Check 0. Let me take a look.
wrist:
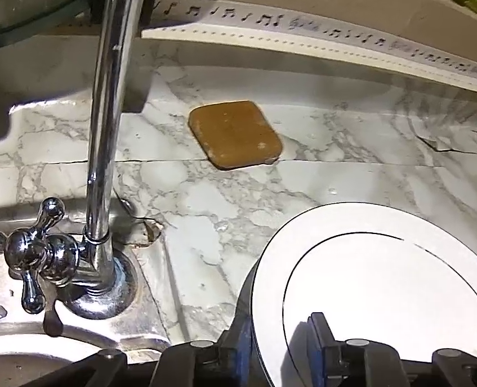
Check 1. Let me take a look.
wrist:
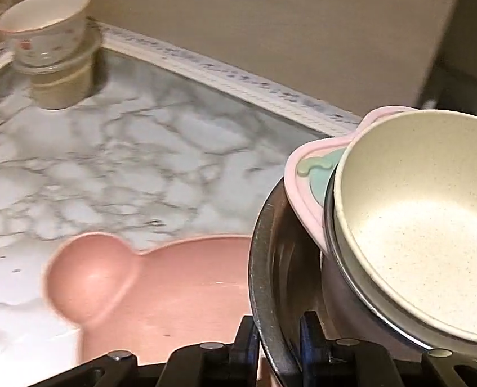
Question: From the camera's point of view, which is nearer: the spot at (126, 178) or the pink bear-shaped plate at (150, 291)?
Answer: the pink bear-shaped plate at (150, 291)

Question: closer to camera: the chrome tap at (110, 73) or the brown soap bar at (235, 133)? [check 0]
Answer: the chrome tap

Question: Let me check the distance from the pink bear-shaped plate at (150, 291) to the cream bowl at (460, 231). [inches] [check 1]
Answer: 8.3 in

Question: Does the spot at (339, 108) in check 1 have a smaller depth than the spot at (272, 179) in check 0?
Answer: no

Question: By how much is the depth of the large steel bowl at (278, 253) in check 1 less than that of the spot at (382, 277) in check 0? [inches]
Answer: 1.7 in

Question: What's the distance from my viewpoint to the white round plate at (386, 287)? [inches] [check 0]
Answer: 7.7 in

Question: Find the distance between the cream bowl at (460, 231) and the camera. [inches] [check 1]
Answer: 6.7 in

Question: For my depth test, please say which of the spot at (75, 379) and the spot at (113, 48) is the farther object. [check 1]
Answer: the spot at (113, 48)

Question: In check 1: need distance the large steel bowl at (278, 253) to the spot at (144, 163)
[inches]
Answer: 12.2 in

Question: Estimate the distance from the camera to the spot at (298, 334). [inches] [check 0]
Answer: 6.5 in

